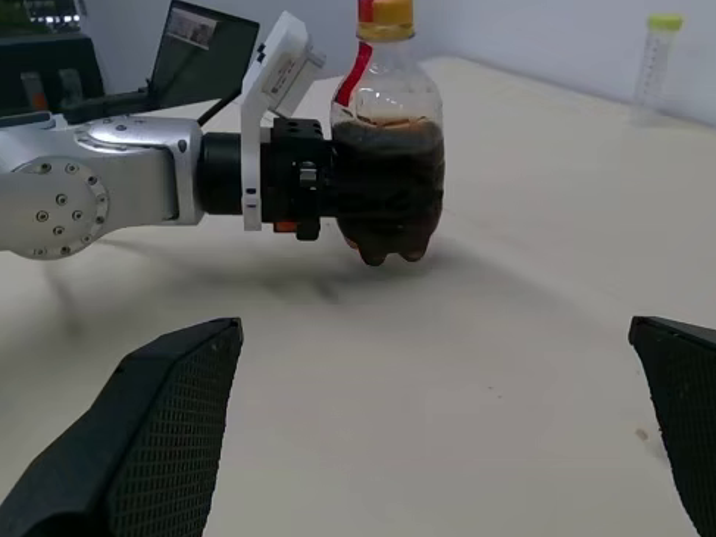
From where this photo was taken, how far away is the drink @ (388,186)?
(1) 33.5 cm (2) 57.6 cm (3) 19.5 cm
1
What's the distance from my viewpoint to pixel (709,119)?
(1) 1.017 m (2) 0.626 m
2
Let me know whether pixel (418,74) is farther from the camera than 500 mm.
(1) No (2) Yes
1
